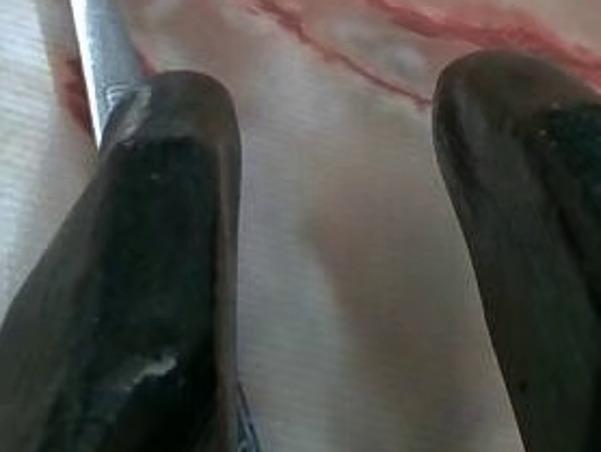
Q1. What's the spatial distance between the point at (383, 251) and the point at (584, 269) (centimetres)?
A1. Just about 5.5 cm.

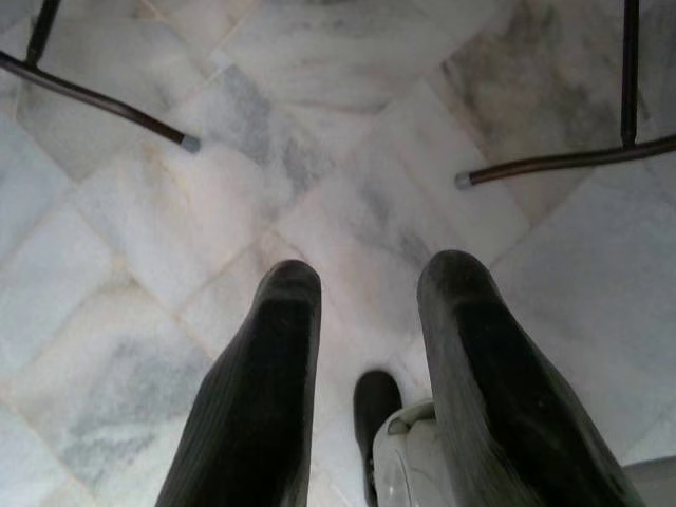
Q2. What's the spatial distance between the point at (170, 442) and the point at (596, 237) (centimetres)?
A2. Just about 72.1 cm.

